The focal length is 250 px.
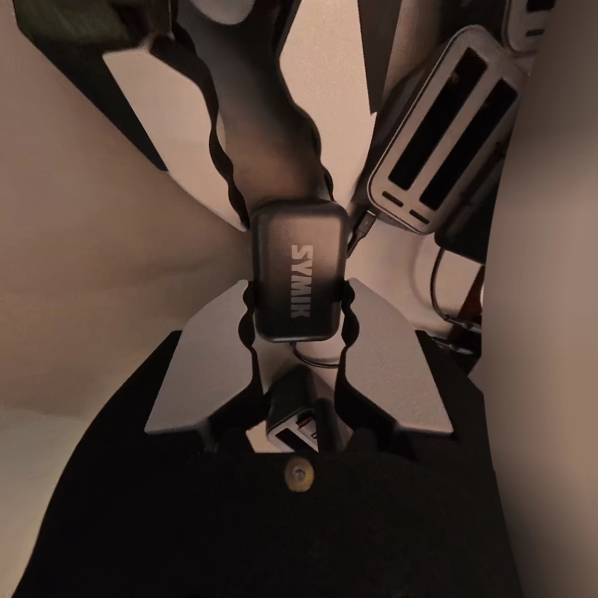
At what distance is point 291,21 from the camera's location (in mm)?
72

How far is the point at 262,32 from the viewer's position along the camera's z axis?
13.1 centimetres

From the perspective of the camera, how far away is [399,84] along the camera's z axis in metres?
0.139

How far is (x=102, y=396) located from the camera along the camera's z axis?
0.217m

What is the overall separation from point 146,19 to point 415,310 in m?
0.216

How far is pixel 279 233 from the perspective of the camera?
0.116 meters

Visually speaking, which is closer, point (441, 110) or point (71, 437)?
point (441, 110)

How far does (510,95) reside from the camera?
4.37 inches

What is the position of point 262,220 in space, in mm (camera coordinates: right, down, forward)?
(-17, -36, 115)

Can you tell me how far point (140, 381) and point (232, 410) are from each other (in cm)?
3.0

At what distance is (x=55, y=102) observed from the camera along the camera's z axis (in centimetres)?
13.5

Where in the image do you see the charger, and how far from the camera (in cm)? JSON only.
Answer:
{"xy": [297, 272], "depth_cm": 12.4}

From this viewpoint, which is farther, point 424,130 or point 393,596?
point 424,130

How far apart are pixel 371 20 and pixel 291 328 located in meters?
0.119

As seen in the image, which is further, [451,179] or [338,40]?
[451,179]

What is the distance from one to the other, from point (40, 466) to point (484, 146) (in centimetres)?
42.9

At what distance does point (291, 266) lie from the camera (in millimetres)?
123

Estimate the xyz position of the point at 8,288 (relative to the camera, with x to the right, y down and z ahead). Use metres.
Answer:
(-0.200, -0.007, 0.173)
